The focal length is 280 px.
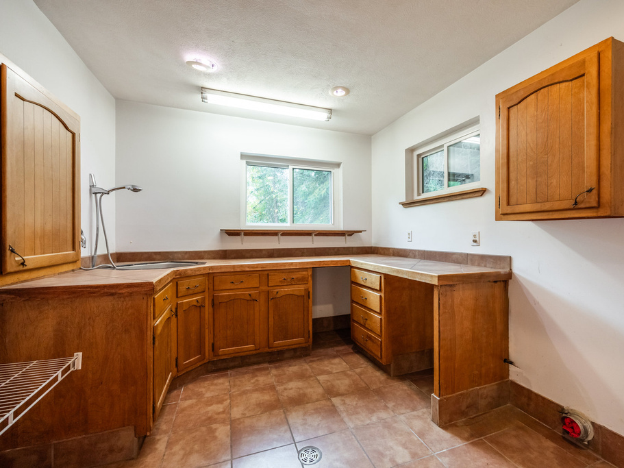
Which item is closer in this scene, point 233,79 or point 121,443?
point 121,443

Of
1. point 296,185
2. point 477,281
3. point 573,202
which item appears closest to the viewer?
point 573,202

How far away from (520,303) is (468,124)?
1.44 metres

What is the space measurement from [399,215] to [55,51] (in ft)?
9.77

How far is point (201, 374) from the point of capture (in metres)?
2.35

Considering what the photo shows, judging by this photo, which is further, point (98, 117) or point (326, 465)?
point (98, 117)

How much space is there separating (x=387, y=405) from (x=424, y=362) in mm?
680

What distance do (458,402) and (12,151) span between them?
8.30ft

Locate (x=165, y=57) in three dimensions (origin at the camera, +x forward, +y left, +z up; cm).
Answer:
(207, 105, 127)

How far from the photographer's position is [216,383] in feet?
7.29

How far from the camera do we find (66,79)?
1.94 meters

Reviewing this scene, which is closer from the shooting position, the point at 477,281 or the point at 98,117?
the point at 477,281

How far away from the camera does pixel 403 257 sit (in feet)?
9.51

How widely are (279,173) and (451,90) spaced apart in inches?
75.1

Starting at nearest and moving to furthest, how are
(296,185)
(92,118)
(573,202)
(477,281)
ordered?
(573,202), (477,281), (92,118), (296,185)

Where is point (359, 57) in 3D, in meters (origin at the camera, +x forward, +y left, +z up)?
(2.01, -0.35, 1.27)

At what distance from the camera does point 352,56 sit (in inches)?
78.5

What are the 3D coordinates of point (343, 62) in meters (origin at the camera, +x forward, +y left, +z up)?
(2.07, -0.24, 1.27)

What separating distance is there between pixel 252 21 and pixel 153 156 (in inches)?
67.7

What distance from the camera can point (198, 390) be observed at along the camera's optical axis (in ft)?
6.94

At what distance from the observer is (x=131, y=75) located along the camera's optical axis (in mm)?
2317

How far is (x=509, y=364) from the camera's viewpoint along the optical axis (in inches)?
72.6

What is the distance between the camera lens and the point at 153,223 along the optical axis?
2808mm
